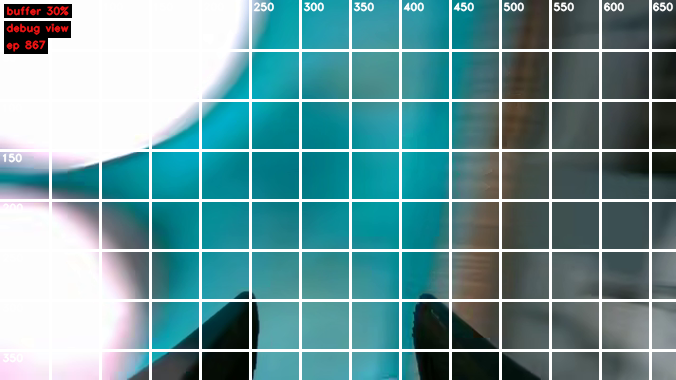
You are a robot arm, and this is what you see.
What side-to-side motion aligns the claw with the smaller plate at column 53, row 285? left by 15.5 cm
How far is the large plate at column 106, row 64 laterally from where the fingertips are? left by 11.6 cm
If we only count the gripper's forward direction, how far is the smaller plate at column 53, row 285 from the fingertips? 7.5 cm
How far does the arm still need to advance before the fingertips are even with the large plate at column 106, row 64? 10.9 cm
